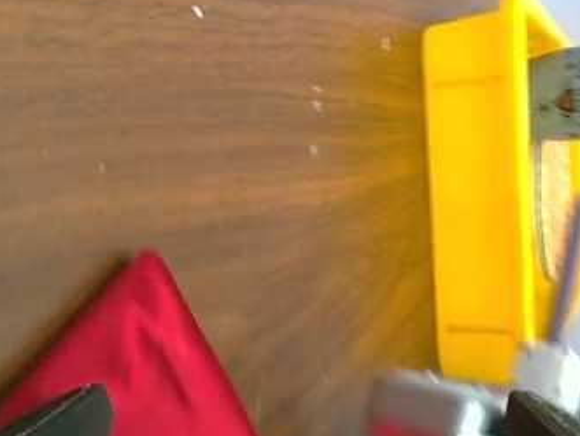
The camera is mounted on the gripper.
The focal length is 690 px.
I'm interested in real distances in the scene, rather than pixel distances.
From the point at x=325, y=81 to the point at x=505, y=2 it is 15 centimeters.
The point at x=505, y=2 is at a depth of 39 centimeters.
Given the point at x=558, y=181 and the point at x=281, y=21, the farther one from the lens is the point at x=558, y=181.
In this image, the depth of the point at x=325, y=81 is roughly 30 centimeters.
The point at x=438, y=428 is farther from the camera than the point at x=55, y=207 by 3 centimeters.
Taking depth into account, the point at x=55, y=207 and the point at x=558, y=181 are 55 centimeters apart.
